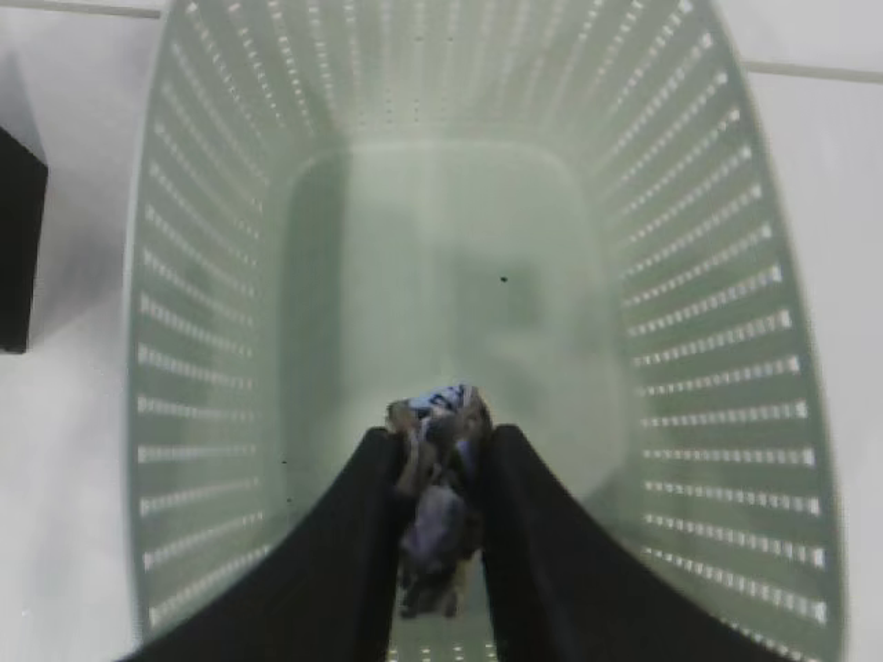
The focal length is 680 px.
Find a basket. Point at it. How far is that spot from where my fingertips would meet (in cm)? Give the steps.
Where the fingertips would meet: at (437, 446), depth: about 12.1 cm
Basket: at (206, 345), depth: about 19.2 cm
Ahead = object depth - fingertip depth = 19.2 - 12.1 = 7.1 cm
Right of the fingertips: about -6.6 cm
Down from the fingertips: about -1.4 cm
Distance = sqrt(ahead^2 + right^2 + down^2) = sqrt(7.1^2 + (-6.6)^2 + (-1.4)^2) = 9.8 cm
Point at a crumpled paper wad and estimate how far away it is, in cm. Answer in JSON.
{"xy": [439, 510], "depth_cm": 9.7}
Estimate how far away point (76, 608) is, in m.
0.218
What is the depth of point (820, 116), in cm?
28.2
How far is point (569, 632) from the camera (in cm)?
6.3
